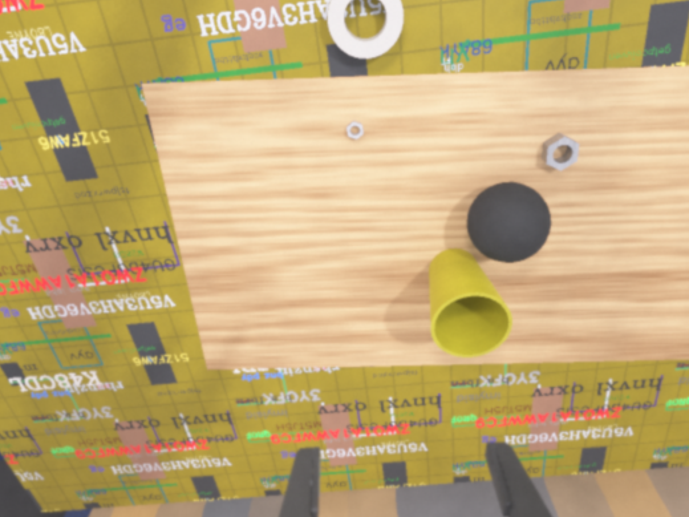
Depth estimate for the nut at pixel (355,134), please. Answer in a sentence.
In camera coordinates, the nut at pixel (355,134) has a depth of 41.6 centimeters.
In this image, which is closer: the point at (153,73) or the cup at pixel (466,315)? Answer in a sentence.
Between the point at (153,73) and the cup at pixel (466,315), the one more in the foreground is the point at (153,73).
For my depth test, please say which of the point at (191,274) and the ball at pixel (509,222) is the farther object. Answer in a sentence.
Of the point at (191,274) and the ball at pixel (509,222), the one sitting further away is the point at (191,274).
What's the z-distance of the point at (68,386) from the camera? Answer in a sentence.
The distance between the lens and the point at (68,386) is 57.6 centimeters.
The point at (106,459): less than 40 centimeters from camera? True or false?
false
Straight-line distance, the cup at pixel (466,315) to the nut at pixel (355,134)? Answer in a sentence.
The nut at pixel (355,134) lies at a distance from the cup at pixel (466,315) of about 19.4 centimeters.
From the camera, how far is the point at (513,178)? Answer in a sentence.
Looking through the camera, the point at (513,178) is about 43.7 centimeters away.
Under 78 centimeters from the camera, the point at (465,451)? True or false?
true
